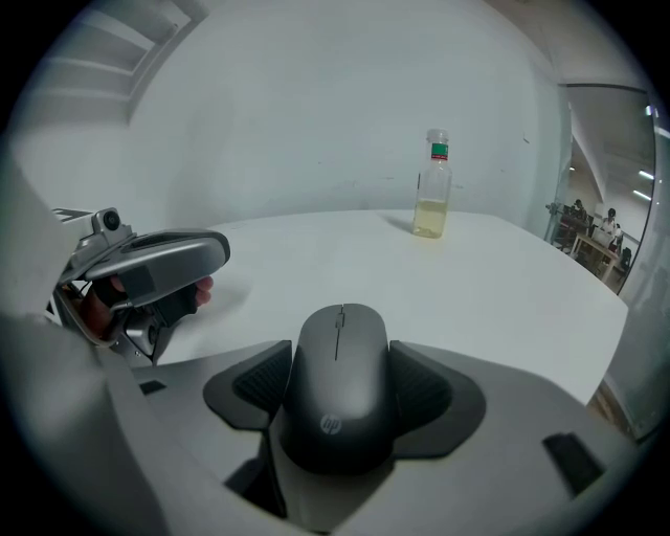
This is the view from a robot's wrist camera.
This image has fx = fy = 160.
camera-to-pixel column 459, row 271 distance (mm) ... 190
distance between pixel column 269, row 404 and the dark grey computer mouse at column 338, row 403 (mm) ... 36
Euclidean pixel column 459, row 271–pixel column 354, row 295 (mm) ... 156
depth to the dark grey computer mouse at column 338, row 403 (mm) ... 61
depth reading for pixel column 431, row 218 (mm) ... 268
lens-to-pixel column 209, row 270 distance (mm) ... 89
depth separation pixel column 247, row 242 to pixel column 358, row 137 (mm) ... 173
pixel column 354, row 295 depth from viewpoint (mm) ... 168
